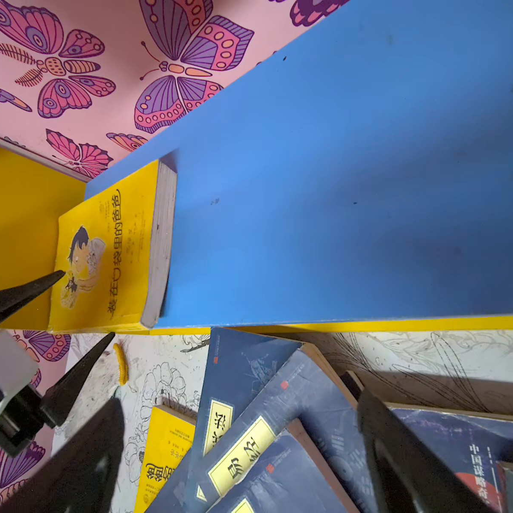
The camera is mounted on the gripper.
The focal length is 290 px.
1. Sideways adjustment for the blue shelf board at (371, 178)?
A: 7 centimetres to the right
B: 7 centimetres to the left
A
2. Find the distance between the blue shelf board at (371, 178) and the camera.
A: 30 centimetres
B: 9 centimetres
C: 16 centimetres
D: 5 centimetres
C
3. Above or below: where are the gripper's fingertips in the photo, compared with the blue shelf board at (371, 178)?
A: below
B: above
A
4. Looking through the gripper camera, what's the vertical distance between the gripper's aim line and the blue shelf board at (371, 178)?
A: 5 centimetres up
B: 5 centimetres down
A
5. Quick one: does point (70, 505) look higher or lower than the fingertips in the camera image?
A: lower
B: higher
A
